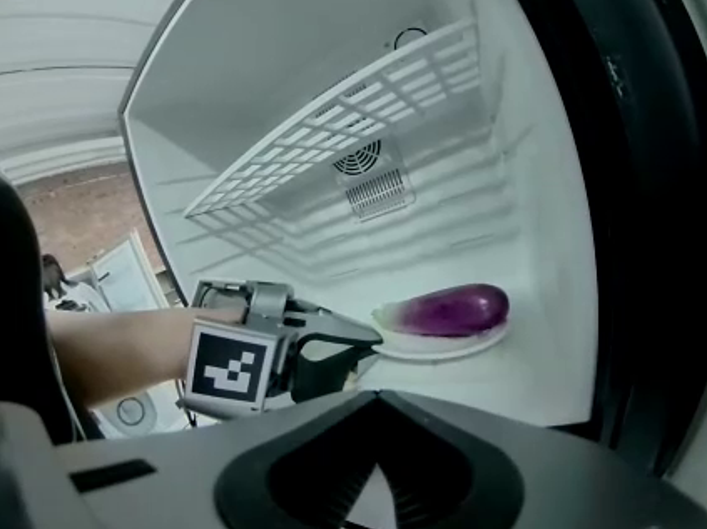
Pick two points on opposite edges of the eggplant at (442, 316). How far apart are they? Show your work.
True span ≈ 4.7 cm
Opposite edges: (437, 293), (448, 337)
Apparent span = √((448 − 437)² + (337 − 293)²) = 45 px
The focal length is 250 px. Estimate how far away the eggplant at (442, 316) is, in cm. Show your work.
Distance = focal length × true span / apparent span = 250 × 4.7 / 45 = 26.1 cm
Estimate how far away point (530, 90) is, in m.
0.09
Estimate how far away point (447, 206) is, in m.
0.33
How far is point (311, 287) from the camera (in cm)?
45.1
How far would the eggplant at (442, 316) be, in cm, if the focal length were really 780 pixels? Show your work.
Distance = focal length × true span / apparent span = 780 × 4.7 / 45 = 81.5 cm
